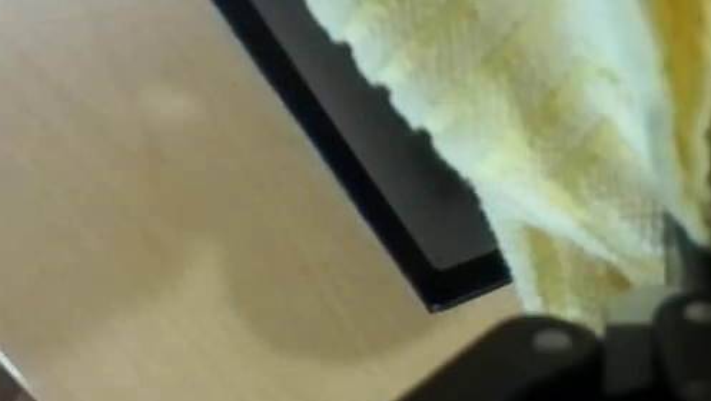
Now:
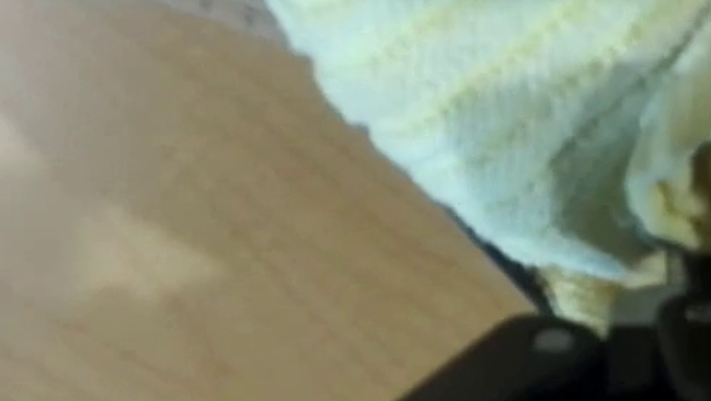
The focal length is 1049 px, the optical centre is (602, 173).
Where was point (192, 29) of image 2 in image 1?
out of view
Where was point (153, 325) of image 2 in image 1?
[119, 106]
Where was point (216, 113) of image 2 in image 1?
out of view
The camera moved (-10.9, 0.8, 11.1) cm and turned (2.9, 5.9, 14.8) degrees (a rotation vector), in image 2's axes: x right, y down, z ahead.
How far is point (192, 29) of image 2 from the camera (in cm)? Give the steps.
Same point in image 1: out of view, so can't triangulate
Depth: about 25.1 cm
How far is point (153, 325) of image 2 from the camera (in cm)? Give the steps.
Same point in image 1: (119, 106)
Lens distortion: small
With the camera's turn undone = (119, 106) rotated by (-2.9, -5.9, -14.8) degrees = (-13, 303)
Shift in x = -13 - 153 = -166 px
Pixels from centre = -13 - 602 = -615 px
Depth = (focal length * move right - pixels from centre * move ahead) / shift = (1049 * (-10.9) - (-615) * 11.1) / (-166) = (-11434.1 - (-6826.5)) / (-166) = -4607.6 / (-166) = 27.8 cm
